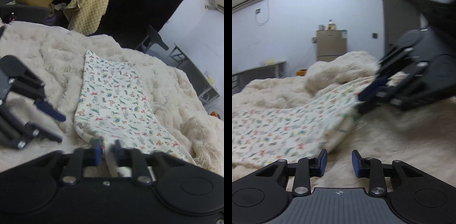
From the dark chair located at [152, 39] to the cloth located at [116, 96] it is 118.8 cm.
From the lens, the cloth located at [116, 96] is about 43.0 cm away.
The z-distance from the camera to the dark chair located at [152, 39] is 122.7 cm.
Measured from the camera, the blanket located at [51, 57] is 37.0 cm away.
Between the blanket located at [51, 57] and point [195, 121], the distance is 55.4 cm.
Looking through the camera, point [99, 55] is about 56.3 cm away.
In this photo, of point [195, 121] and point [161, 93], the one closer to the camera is point [195, 121].
